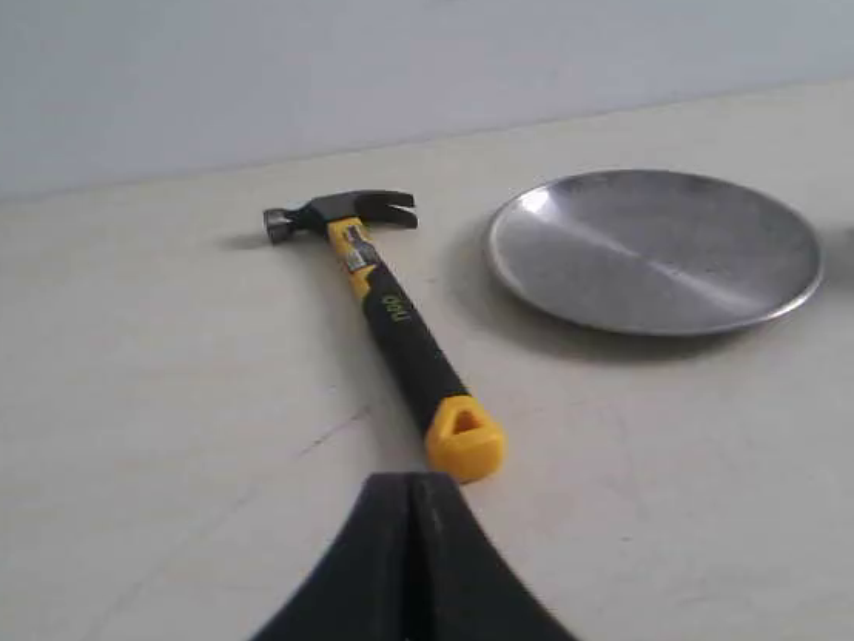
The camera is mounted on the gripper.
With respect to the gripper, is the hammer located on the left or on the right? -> left
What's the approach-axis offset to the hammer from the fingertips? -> 11.5 inches
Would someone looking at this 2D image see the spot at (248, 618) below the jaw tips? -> yes
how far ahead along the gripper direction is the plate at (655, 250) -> 15.0 inches
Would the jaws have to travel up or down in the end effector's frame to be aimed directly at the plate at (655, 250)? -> down
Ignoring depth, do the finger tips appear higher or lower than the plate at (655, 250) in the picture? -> lower
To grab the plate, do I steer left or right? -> right
